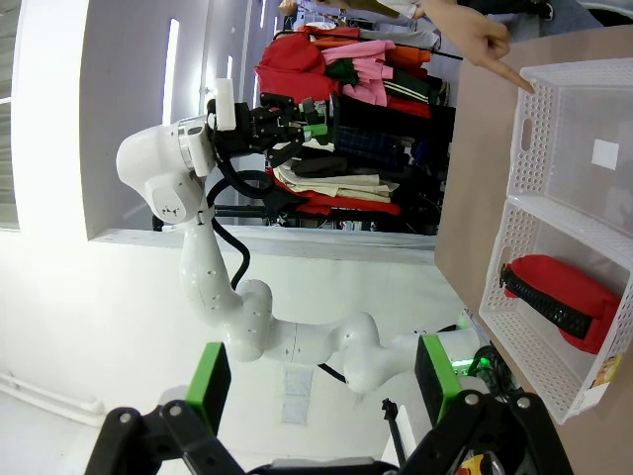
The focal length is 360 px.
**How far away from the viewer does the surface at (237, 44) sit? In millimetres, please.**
around 4551 millimetres

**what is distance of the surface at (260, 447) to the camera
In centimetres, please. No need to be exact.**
around 265 centimetres

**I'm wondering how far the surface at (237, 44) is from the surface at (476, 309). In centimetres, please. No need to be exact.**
around 512 centimetres

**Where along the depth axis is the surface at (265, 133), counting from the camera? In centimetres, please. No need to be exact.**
around 56 centimetres

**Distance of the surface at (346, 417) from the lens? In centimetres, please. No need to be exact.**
around 252 centimetres

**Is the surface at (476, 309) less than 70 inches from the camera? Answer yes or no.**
yes

